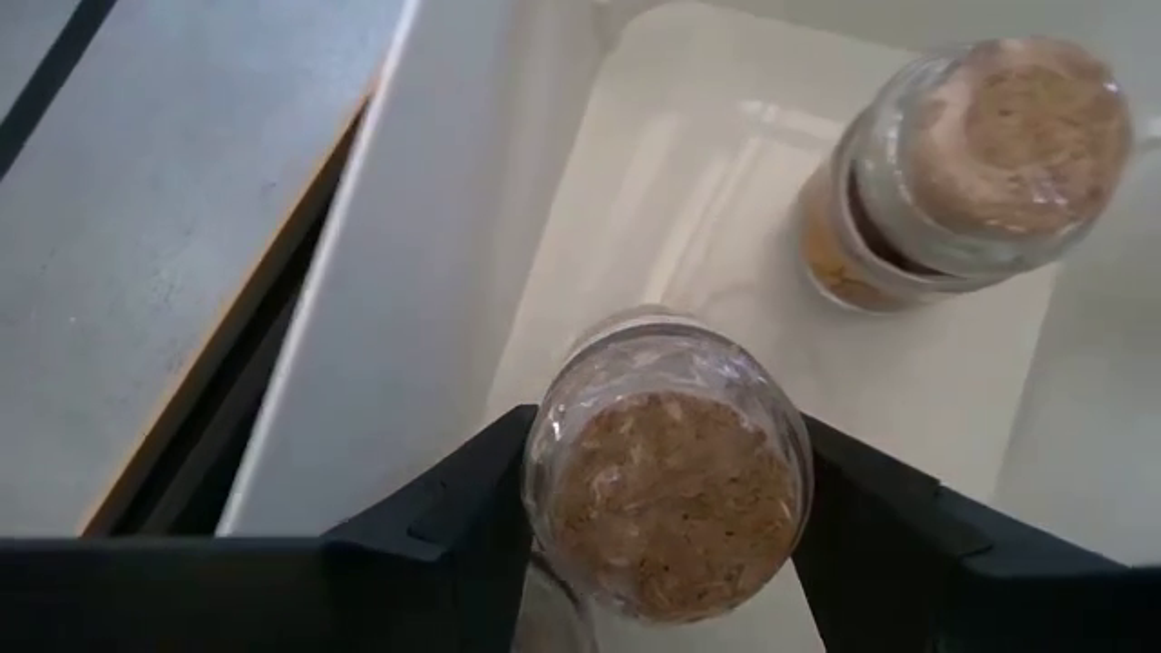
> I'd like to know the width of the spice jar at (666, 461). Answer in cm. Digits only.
3.8
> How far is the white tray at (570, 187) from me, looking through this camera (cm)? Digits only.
14.8
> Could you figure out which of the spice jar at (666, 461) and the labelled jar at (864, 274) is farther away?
labelled jar
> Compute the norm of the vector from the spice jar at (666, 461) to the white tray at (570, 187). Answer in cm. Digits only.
9.1
